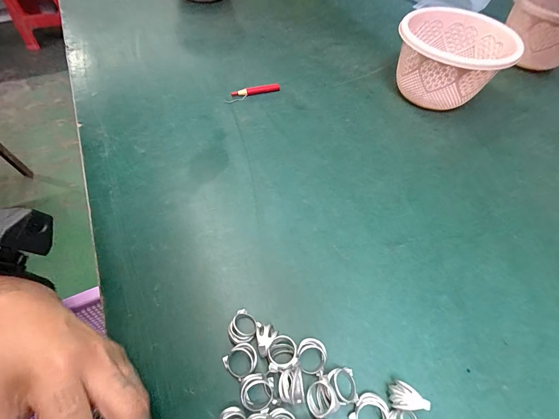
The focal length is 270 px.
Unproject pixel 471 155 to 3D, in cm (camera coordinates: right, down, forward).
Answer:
(25.2, -7.1, 36.0)

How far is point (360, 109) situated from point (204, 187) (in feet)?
0.838

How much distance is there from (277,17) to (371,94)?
279mm

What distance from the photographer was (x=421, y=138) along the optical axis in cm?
37.5

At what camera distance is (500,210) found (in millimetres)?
310

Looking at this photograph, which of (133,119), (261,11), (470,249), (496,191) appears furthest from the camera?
(261,11)

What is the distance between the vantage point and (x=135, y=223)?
0.279m

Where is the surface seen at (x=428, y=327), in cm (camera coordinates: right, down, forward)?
(12.8, 10.2, 23.7)

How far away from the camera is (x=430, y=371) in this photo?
0.218 meters

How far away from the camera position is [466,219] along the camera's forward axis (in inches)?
11.80

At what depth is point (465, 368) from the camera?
220 mm

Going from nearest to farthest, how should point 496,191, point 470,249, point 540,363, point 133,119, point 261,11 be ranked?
point 540,363 < point 470,249 < point 496,191 < point 133,119 < point 261,11

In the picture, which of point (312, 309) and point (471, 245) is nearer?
point (312, 309)

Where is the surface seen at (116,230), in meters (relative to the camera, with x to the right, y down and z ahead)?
(-0.163, 0.021, 0.274)

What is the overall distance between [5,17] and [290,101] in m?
2.056

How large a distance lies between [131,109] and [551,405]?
527 mm

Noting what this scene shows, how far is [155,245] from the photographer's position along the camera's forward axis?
267 millimetres

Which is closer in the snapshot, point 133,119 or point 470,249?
point 470,249

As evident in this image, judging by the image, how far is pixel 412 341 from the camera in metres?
0.230

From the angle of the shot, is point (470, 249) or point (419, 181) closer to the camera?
point (470, 249)

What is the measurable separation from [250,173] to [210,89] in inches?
6.90

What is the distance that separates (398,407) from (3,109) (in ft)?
6.055

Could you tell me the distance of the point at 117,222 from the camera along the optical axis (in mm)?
278
